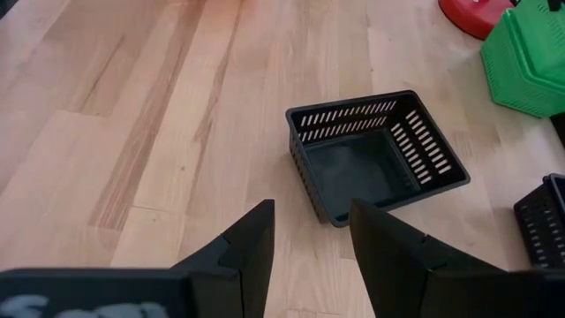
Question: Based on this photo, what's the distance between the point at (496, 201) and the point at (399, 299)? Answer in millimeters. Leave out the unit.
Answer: 337

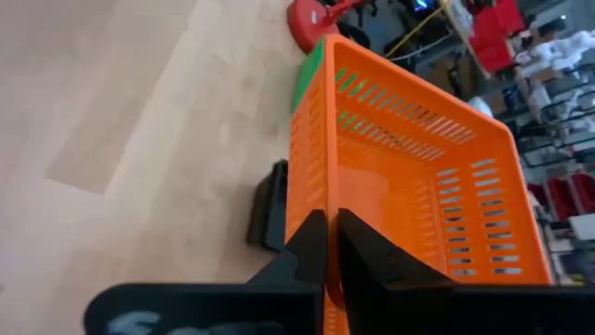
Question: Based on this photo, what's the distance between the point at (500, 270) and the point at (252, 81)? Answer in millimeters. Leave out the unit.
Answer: 396

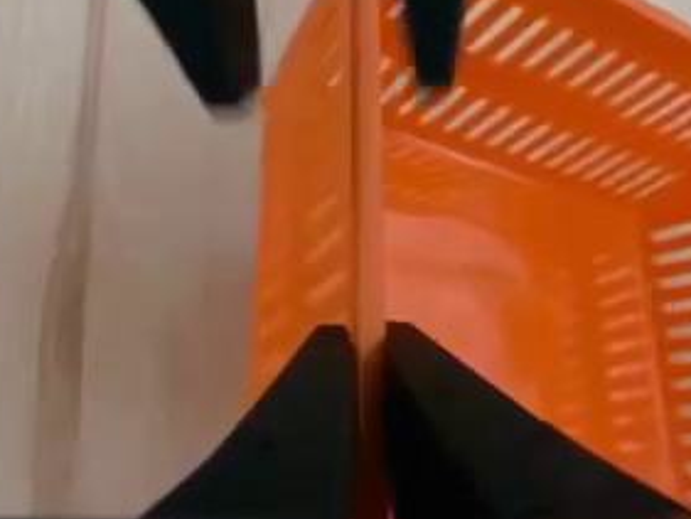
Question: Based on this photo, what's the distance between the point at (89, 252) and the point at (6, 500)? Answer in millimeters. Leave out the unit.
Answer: 60

